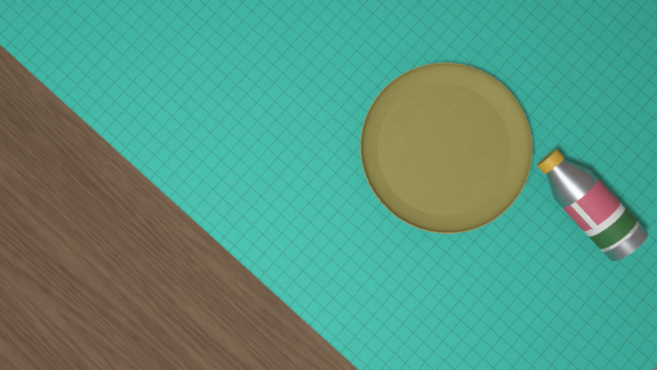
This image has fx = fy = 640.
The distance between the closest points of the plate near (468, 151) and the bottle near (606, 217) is 0.6cm.
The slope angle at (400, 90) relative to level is 22°.
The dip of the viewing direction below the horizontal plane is 85°.
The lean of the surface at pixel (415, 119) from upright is 90°.
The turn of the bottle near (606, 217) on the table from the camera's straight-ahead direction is 43°.
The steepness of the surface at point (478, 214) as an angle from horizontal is 23°.
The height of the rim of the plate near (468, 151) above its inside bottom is 1.5cm.
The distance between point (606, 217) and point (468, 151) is 17.2cm.
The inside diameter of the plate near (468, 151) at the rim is 20.3cm.
